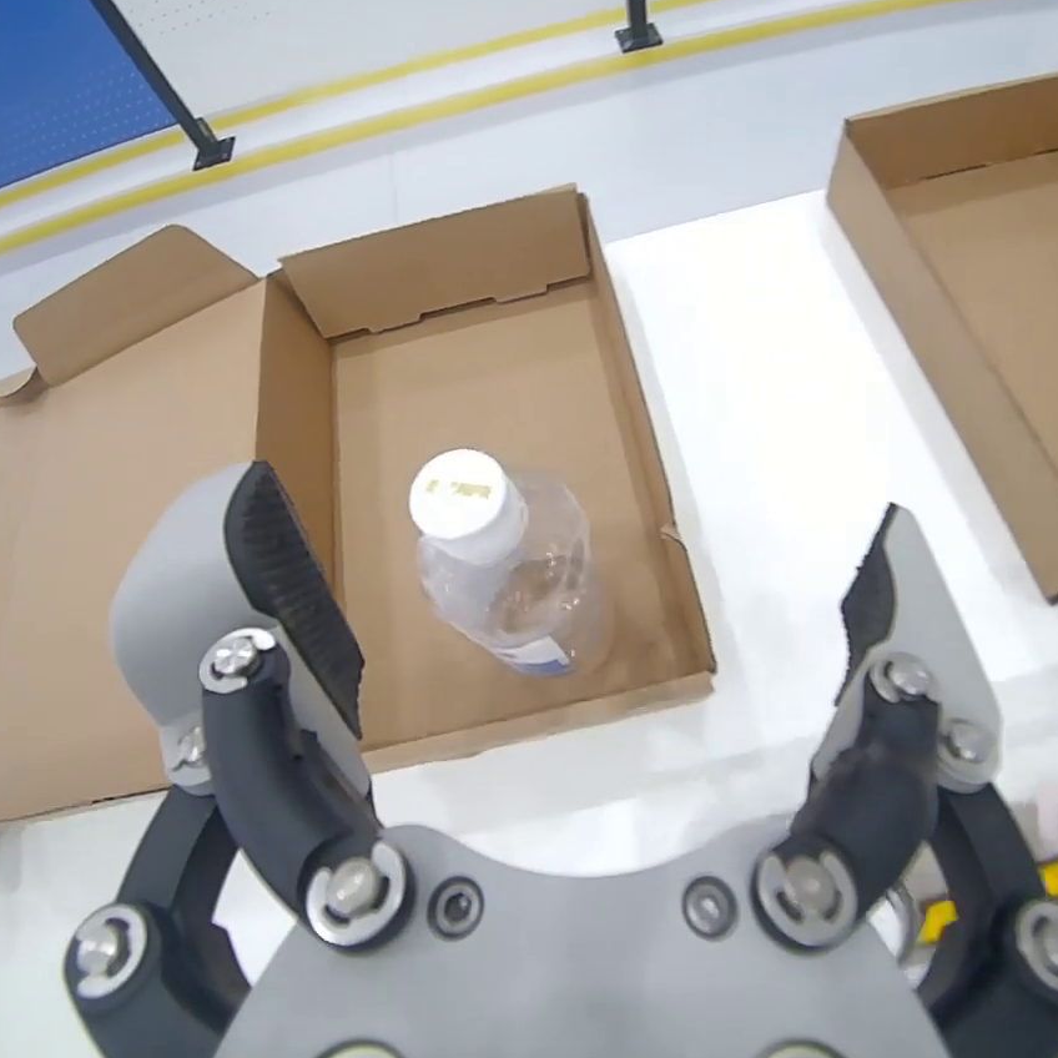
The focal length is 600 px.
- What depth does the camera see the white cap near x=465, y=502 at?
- 17.1 cm
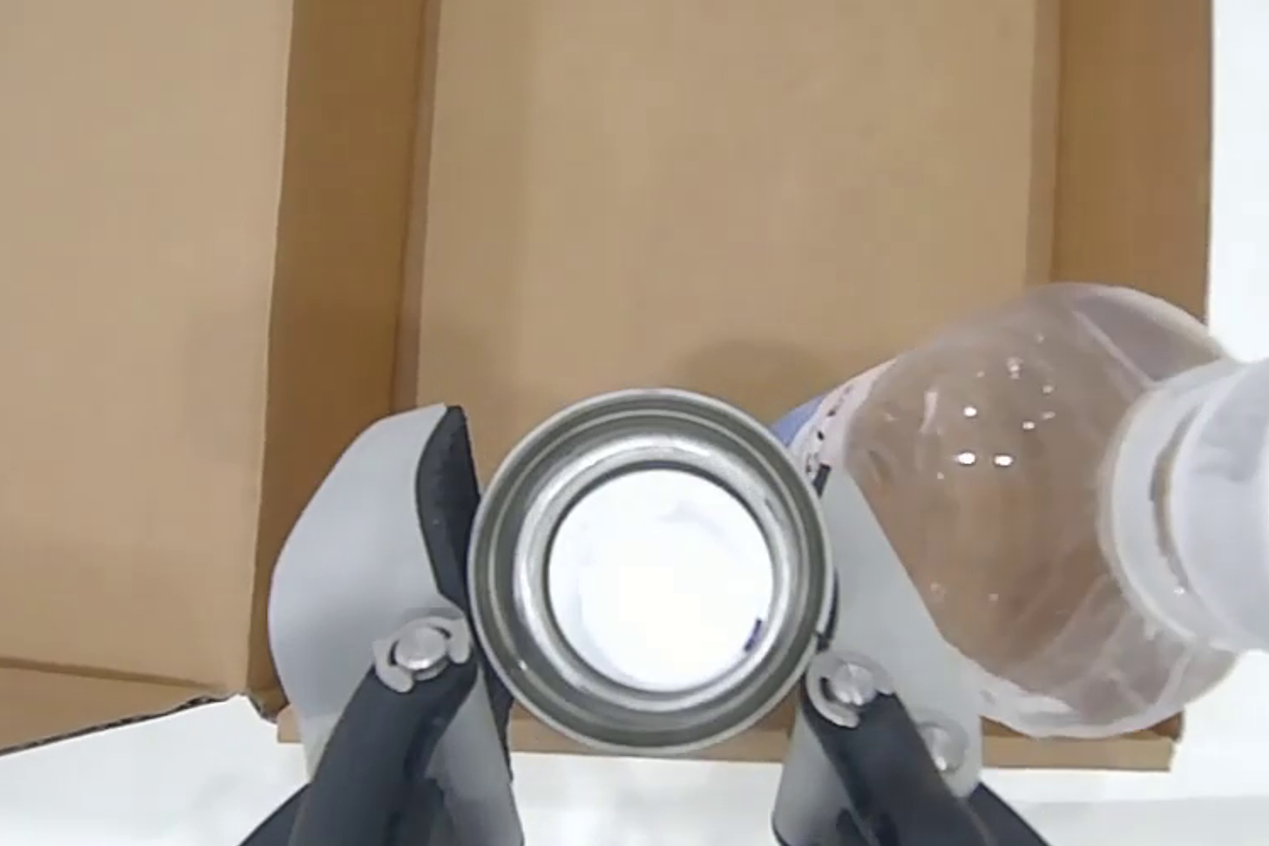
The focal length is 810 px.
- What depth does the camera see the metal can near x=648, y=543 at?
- 10.3 cm
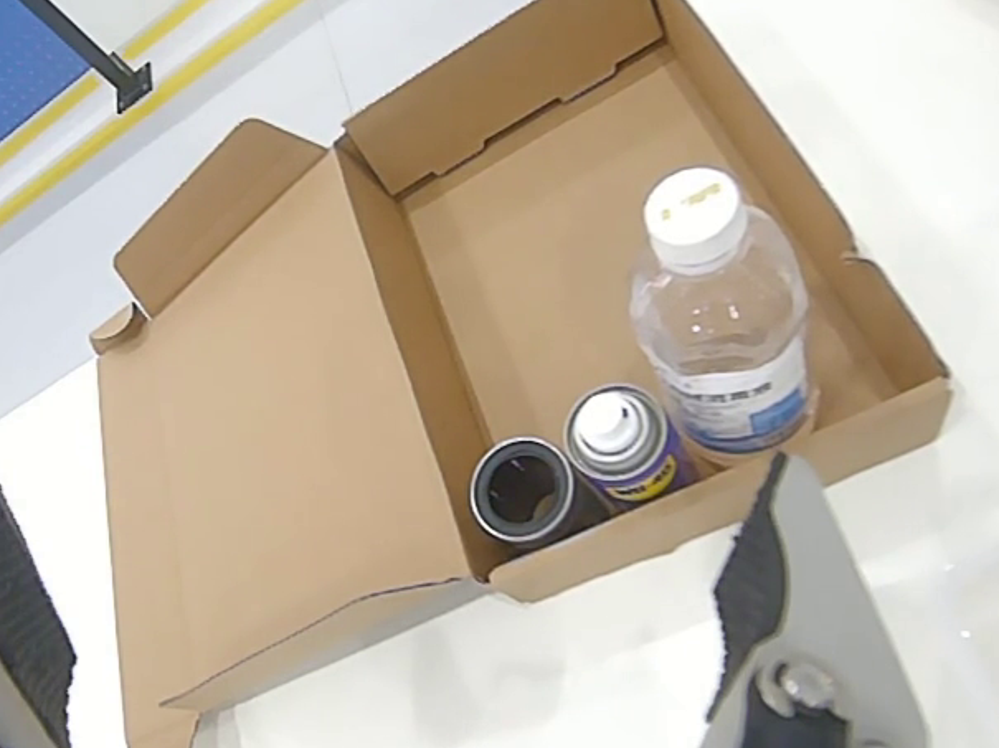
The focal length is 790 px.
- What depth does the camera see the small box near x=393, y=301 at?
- 46.7 cm
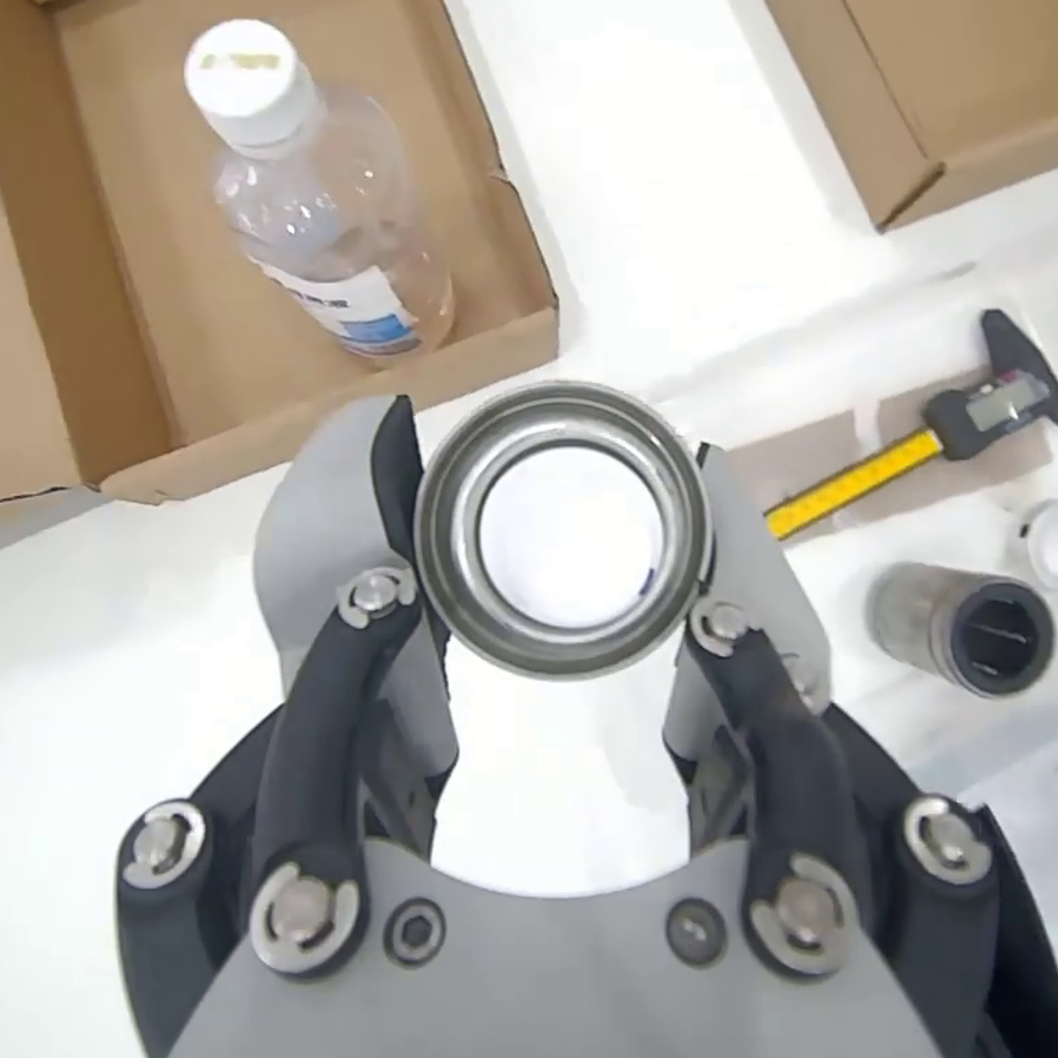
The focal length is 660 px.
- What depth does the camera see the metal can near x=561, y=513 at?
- 10.4 cm
